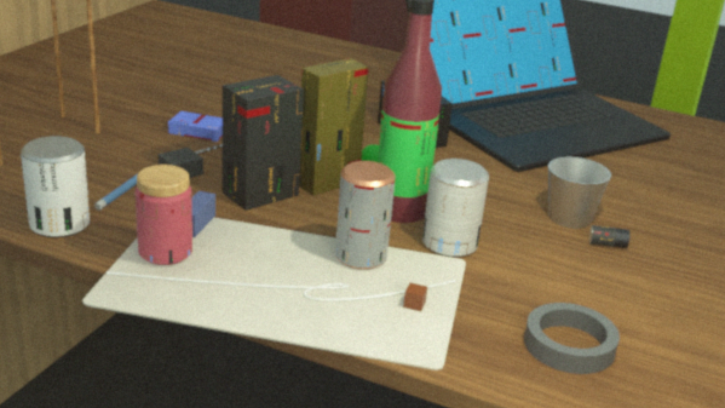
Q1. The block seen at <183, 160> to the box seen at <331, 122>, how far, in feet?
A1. 0.7

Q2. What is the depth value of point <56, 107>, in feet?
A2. 5.0

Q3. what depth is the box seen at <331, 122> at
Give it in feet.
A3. 4.2

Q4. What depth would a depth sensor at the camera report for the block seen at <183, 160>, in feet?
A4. 4.4

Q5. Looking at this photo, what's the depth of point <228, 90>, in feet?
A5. 4.0

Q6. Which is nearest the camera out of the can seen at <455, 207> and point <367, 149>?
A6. can seen at <455, 207>

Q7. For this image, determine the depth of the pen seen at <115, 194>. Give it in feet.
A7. 4.2

